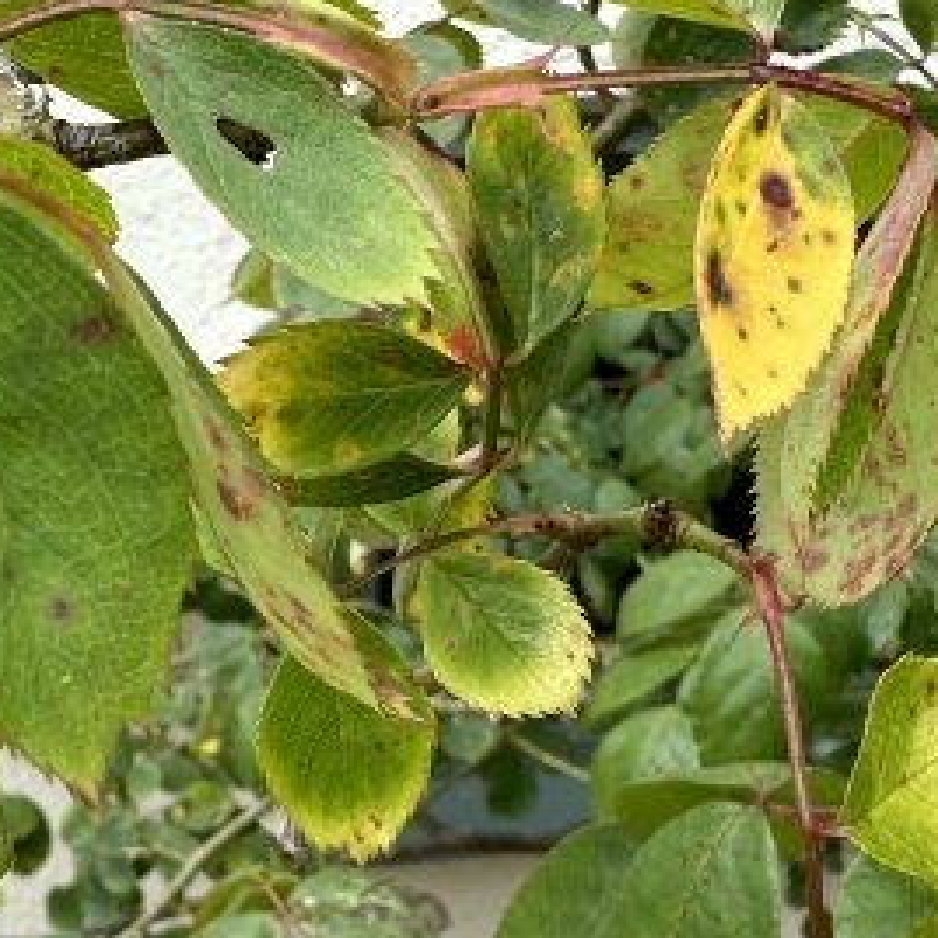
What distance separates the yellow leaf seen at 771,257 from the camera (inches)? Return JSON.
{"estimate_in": 13.6}
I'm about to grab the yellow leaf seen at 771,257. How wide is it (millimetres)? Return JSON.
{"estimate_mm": 16}
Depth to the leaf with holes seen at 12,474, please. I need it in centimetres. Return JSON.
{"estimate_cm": 27.7}
